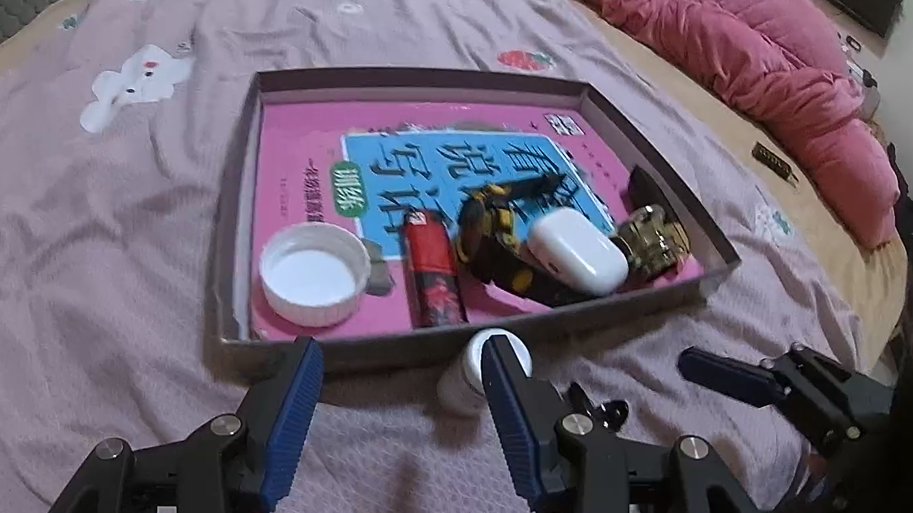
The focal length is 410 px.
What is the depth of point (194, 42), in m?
0.366
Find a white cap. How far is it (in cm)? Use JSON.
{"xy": [316, 270], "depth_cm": 18.6}
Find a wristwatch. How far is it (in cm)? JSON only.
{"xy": [486, 217], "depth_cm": 18.5}
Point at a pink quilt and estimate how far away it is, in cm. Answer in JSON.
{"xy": [709, 19], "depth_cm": 54.8}
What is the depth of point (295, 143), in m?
0.268
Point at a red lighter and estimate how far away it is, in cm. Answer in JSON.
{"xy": [432, 270], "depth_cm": 19.6}
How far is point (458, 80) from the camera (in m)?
0.322
